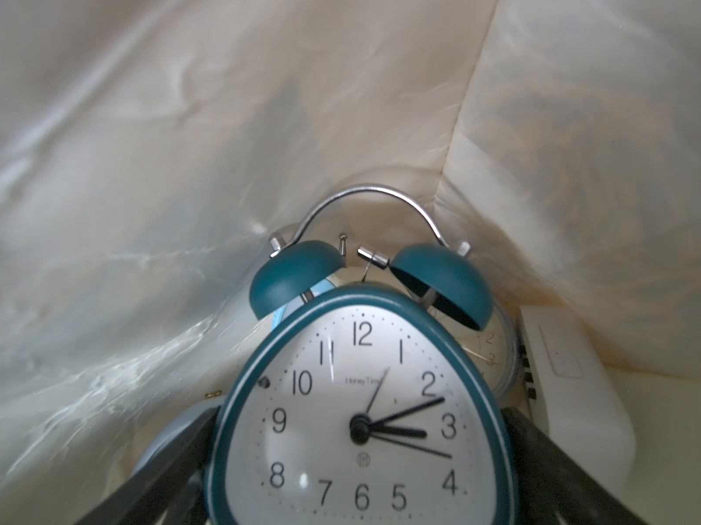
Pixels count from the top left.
Prompt: Checking: how far is the point at (x=252, y=361) from my camera right now?
Response: 3.4in

Prompt: What's the range from the camera to the point at (x=333, y=323)?
Response: 3.5in

Prompt: Work out how far the point at (x=425, y=398) is from the camera's viewpoint.
Response: 3.3in

Prompt: How far into the scene is the point at (x=346, y=320), counting from the camera?
Response: 3.5in

Prompt: What distance is the point at (x=441, y=463) from the camera at?
Response: 3.1in

Prompt: Is it the point at (x=447, y=160) or the point at (x=396, y=321) that's farther from the camera?
Response: the point at (x=447, y=160)

